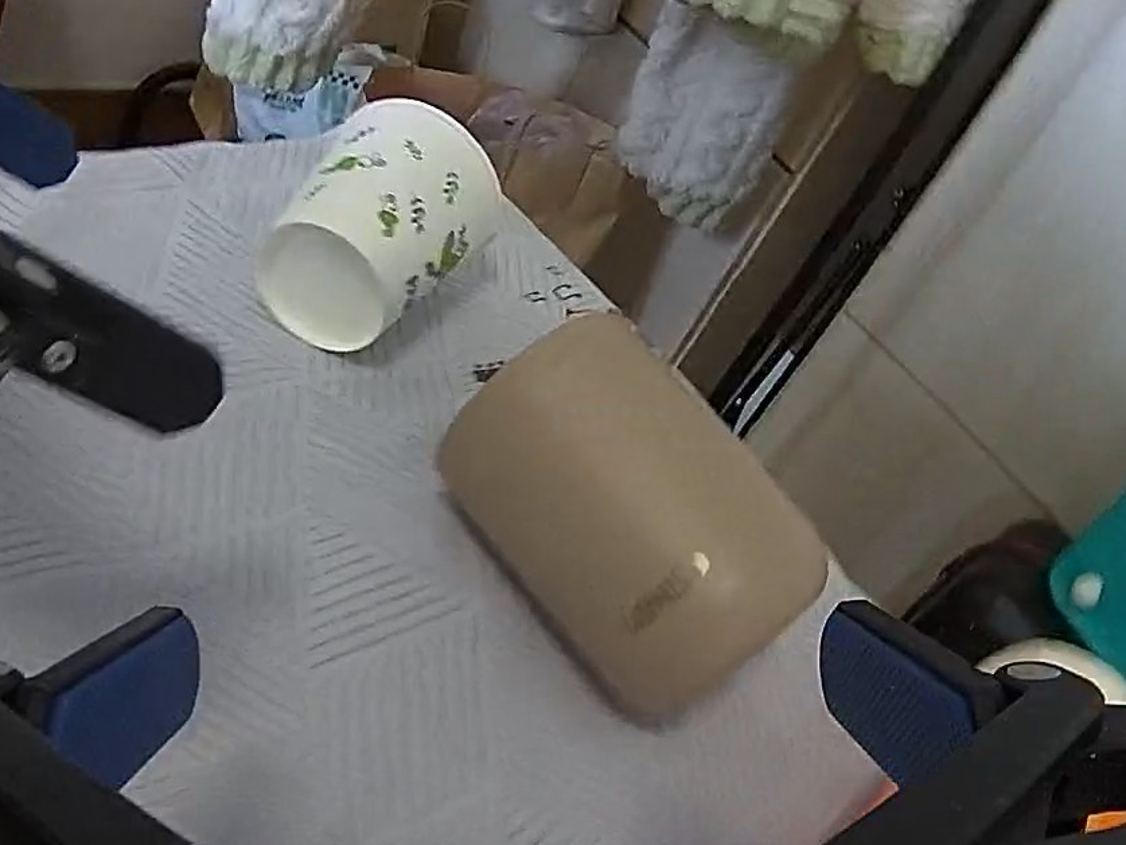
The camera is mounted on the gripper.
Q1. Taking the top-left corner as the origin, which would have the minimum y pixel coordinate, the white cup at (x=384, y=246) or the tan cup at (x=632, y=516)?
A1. The white cup

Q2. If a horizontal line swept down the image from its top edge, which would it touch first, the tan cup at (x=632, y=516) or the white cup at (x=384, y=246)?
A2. The white cup

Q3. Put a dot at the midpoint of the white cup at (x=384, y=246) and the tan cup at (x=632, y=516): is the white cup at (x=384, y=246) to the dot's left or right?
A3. Left

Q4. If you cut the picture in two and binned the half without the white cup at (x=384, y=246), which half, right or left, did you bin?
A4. Right

